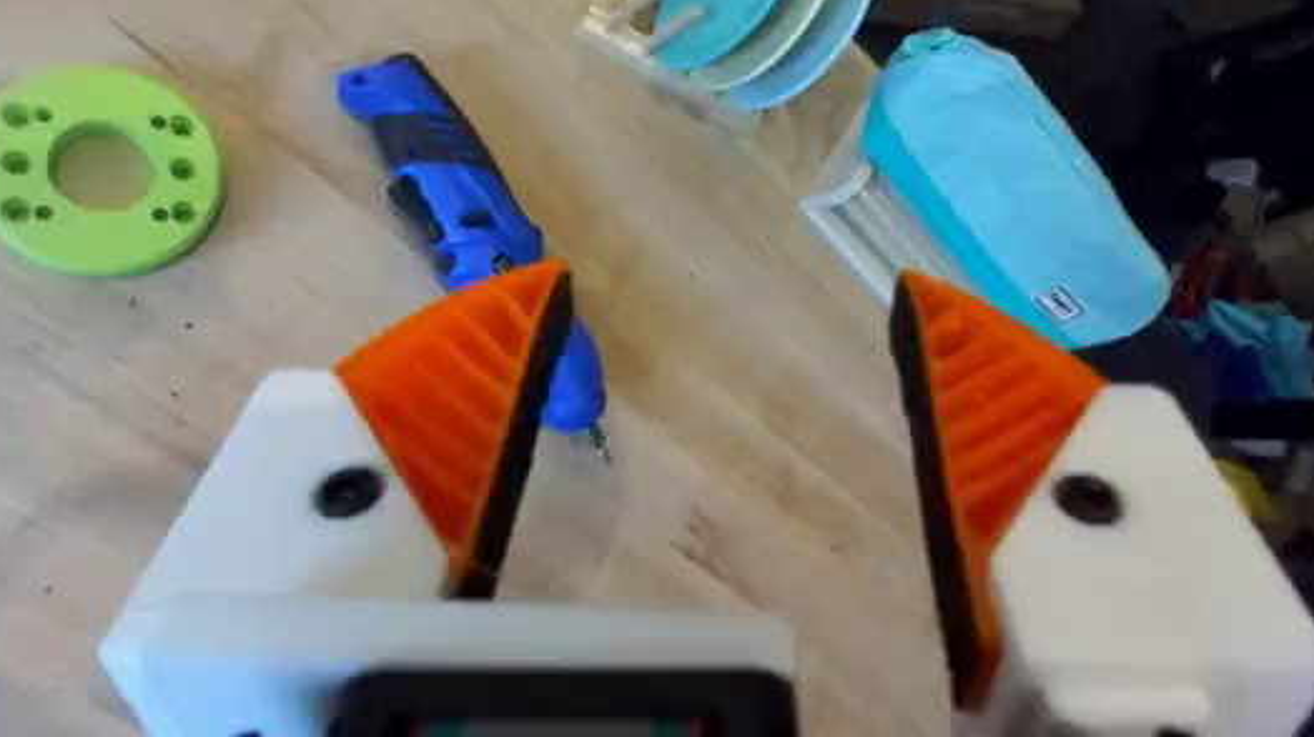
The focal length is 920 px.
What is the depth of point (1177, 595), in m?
0.105
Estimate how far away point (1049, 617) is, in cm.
10.4
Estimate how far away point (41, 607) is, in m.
0.358
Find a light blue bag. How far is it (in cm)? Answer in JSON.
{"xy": [971, 144], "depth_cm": 53.0}
